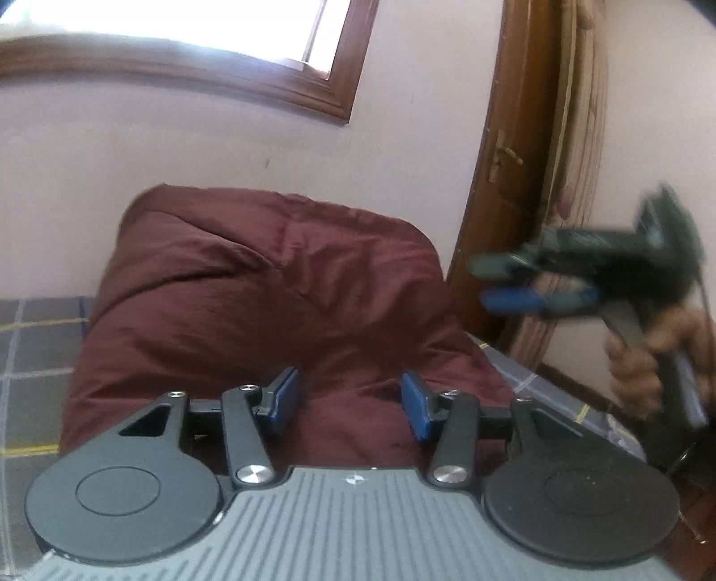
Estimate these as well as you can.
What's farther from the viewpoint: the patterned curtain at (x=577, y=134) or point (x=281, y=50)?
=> the patterned curtain at (x=577, y=134)
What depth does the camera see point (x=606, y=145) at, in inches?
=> 41.9 in
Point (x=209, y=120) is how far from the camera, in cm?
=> 41.1 cm
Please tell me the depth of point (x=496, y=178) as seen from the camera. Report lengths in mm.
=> 991 mm
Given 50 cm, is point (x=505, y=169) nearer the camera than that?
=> no
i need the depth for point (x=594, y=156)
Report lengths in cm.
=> 105.6 cm
